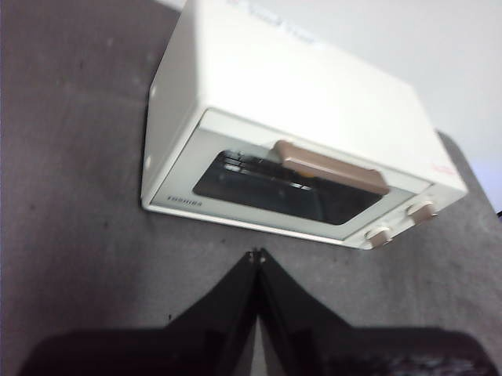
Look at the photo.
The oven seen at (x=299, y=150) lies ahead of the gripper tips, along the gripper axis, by 215 mm.
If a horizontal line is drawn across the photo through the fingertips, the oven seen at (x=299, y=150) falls above it.
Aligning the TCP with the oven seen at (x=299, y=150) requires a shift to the right.
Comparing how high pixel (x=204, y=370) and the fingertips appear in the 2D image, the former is lower.
